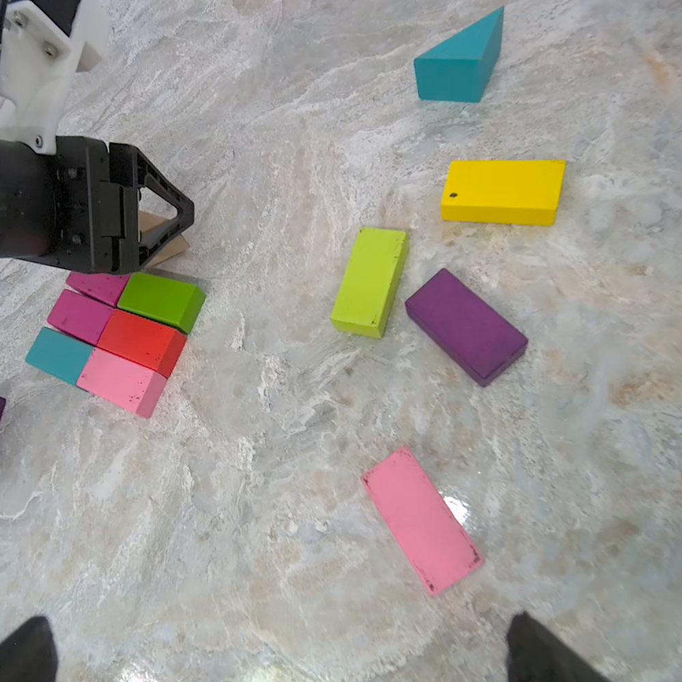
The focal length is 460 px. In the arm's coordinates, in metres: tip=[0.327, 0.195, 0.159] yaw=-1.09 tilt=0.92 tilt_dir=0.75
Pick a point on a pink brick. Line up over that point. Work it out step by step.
Pink brick: pixel (442, 553)
Going straight down, the gripper lands at: (390, 614)
Offset right in the image ≈ 0.027 m
Offset up in the image ≈ 0.024 m
Image right, in the arm's axes = (cos(yaw), sin(yaw)) = (cos(-1.09), sin(-1.09)) = (0.462, -0.887)
Image up, in the arm's axes = (-sin(yaw), cos(yaw)) = (0.887, 0.462)
Move = offset right * image right + offset up * image up = 0.027 * (0.462, -0.887) + 0.024 * (0.887, 0.462) = (0.034, -0.013) m
Target = tip + move = (0.327, 0.195) + (0.034, -0.013) = (0.361, 0.182) m
Distance to move = sqrt(0.034^2 + (-0.013)^2) = 0.036 m
Lined up already (within 0.02 m)? 0.036 >= 0.02, so no
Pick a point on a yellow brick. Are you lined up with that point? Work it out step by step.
Yellow brick: pixel (492, 190)
Going straight down, the gripper lands at: (390, 614)
Offset right in the image ≈ 0.076 m
Offset up in the image ≈ 0.204 m
Image right, in the arm's axes = (cos(yaw), sin(yaw)) = (cos(-1.09), sin(-1.09)) = (0.462, -0.887)
Image up, in the arm's axes = (-sin(yaw), cos(yaw)) = (0.887, 0.462)
Move = offset right * image right + offset up * image up = 0.076 * (0.462, -0.887) + 0.204 * (0.887, 0.462) = (0.216, 0.027) m
Target = tip + move = (0.327, 0.195) + (0.216, 0.027) = (0.543, 0.222) m
Distance to move = sqrt(0.216^2 + 0.027^2) = 0.218 m
Lined up (within 0.02 m)? 0.218 >= 0.02, so no
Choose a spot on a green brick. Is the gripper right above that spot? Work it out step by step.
Green brick: pixel (378, 256)
Going straight down, the gripper lands at: (390, 614)
Offset right in the image ≈ 0.010 m (measured in the arm's xy plane; from this camera angle, the point appears left of the landing spot)
Offset up in the image ≈ 0.180 m
Image right, in the arm's axes = (cos(yaw), sin(yaw)) = (cos(-1.09), sin(-1.09)) = (0.462, -0.887)
Image up, in the arm's axes = (-sin(yaw), cos(yaw)) = (0.887, 0.462)
Move = offset right * image right + offset up * image up = 0.010 * (0.462, -0.887) + 0.180 * (0.887, 0.462) = (0.164, 0.074) m
Target = tip + move = (0.327, 0.195) + (0.164, 0.074) = (0.491, 0.269) m
Distance to move = sqrt(0.164^2 + 0.074^2) = 0.180 m
Lined up (within 0.02 m)? 0.180 >= 0.02, so no
